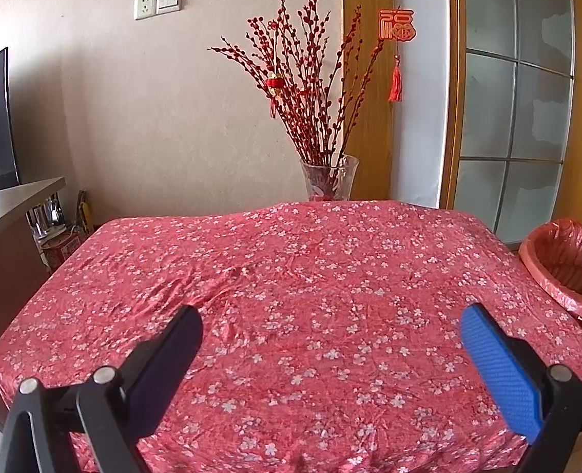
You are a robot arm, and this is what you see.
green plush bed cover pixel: green plush bed cover not found
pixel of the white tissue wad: not in frame
the spot at pixel x=545, y=124 z distance from camera (inches): 46
the spot at pixel x=153, y=201 distance to camera (inches): 42
pixel of the counter: x=284, y=297
